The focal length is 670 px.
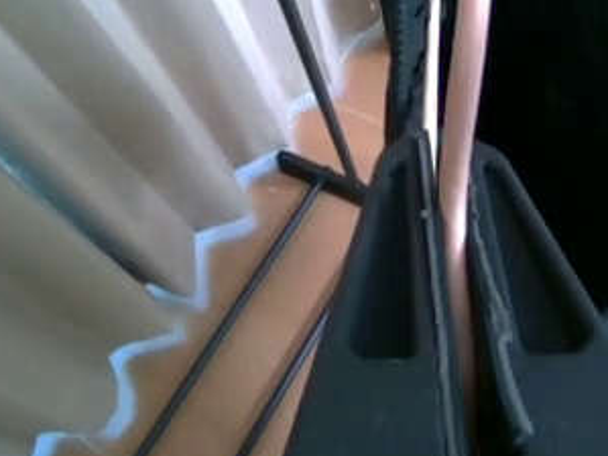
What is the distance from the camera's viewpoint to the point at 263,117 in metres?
1.354

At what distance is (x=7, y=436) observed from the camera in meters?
1.214

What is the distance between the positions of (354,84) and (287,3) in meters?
0.664

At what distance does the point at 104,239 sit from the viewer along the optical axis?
1131 millimetres

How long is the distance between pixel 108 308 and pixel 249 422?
0.317 meters

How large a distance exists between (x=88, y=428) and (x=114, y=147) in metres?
0.513

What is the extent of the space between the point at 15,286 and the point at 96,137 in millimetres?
253

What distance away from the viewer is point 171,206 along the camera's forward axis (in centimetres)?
129.6

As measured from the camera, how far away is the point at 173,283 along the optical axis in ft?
4.272

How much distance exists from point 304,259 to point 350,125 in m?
0.336

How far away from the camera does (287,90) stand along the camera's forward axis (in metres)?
1.479

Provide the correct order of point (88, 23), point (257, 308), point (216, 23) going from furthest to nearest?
point (257, 308)
point (216, 23)
point (88, 23)

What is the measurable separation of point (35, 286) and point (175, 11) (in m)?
0.480

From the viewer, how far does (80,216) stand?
42.06 inches

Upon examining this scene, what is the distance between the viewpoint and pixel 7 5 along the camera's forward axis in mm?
858

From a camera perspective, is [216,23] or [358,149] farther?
[358,149]

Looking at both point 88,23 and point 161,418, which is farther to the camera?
point 161,418

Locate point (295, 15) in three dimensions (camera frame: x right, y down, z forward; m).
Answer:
(-0.010, -0.293, 0.910)

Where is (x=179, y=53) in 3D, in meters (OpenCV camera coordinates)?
(-0.206, -0.295, 1.144)

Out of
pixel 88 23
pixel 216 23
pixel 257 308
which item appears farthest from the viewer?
pixel 257 308

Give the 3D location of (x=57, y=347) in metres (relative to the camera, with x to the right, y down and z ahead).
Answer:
(-0.401, 0.195, 1.177)

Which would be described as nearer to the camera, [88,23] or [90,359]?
[88,23]

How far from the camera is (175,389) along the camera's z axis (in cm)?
129.8
